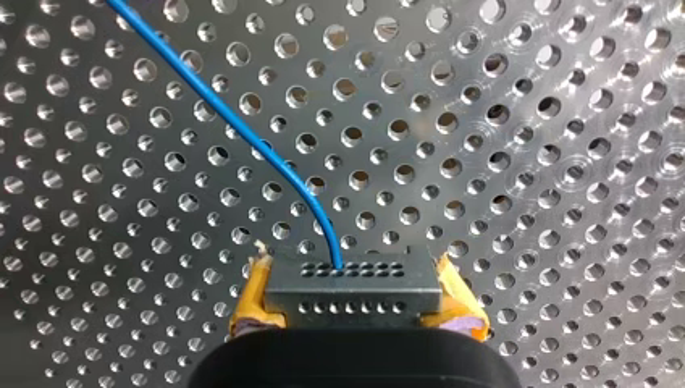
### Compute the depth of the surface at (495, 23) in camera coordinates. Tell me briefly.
7.3 inches from the camera.

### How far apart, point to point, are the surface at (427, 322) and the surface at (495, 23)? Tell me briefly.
Around 4.9 inches.

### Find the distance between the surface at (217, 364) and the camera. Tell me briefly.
Roughly 3.4 inches from the viewpoint.

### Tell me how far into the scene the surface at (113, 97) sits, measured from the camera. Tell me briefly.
8.2 inches.

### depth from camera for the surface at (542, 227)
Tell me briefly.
Estimated at 8.6 inches.

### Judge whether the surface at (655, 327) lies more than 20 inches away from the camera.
No

